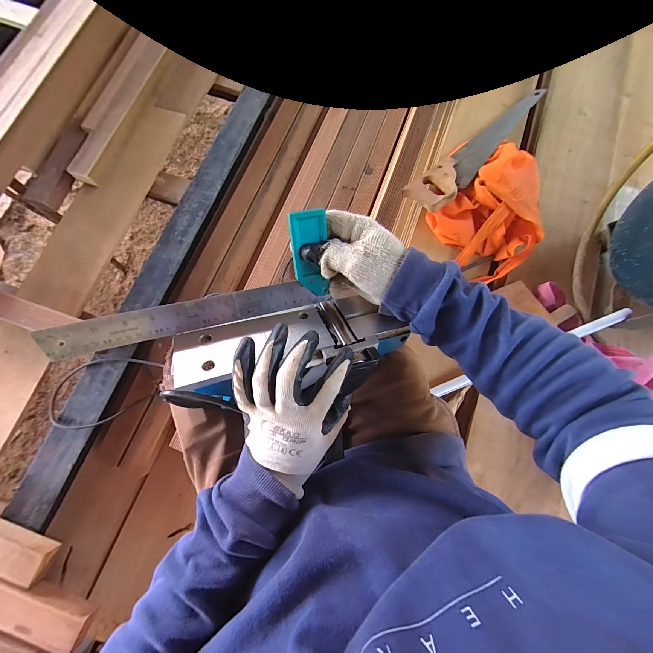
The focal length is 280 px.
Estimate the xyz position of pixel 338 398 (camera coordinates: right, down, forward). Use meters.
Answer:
(0.014, 0.083, 0.318)

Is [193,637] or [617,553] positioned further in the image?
[193,637]

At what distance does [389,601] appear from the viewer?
18.1cm

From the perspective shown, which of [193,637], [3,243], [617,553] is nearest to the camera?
[617,553]

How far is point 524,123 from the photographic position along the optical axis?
739mm

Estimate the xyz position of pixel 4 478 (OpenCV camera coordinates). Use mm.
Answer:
(-1741, 820, 1492)

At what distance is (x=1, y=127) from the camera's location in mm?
768

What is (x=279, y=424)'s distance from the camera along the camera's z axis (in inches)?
10.15

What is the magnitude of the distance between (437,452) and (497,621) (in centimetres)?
21.7

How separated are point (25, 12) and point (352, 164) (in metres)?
1.486

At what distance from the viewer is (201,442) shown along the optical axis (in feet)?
1.124

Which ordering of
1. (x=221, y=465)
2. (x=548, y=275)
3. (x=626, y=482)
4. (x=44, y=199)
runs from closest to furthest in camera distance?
1. (x=626, y=482)
2. (x=221, y=465)
3. (x=548, y=275)
4. (x=44, y=199)

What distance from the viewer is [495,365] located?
0.280 m

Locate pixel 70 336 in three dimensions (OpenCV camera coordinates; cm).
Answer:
(-25.5, 1.0, 27.4)

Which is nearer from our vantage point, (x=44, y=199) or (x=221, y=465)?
(x=221, y=465)

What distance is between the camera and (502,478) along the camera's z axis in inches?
20.05

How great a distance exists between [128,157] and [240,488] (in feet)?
3.501

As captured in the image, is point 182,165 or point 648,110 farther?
point 182,165

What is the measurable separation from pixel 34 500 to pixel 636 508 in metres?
1.098

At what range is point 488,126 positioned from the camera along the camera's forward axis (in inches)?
27.73

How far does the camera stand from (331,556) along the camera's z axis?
22.2 centimetres

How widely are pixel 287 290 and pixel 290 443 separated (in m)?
0.169

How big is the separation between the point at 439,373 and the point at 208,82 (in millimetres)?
1259
